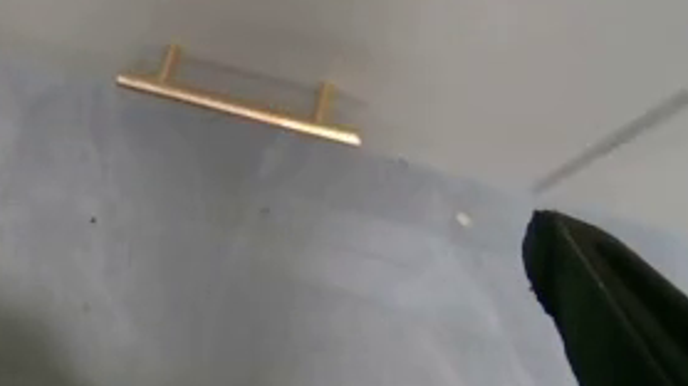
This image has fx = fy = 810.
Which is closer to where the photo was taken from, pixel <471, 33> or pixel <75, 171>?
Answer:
pixel <471, 33>
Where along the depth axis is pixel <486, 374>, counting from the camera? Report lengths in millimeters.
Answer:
roughly 656mm
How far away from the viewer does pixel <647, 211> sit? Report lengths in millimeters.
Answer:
roughly 631mm
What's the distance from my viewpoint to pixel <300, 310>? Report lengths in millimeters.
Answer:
roughly 646mm
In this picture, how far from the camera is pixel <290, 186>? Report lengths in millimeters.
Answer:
roughly 668mm
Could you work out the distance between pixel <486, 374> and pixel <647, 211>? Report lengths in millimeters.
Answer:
roughly 164mm
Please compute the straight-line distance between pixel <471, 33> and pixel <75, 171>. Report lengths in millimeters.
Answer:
roughly 368mm
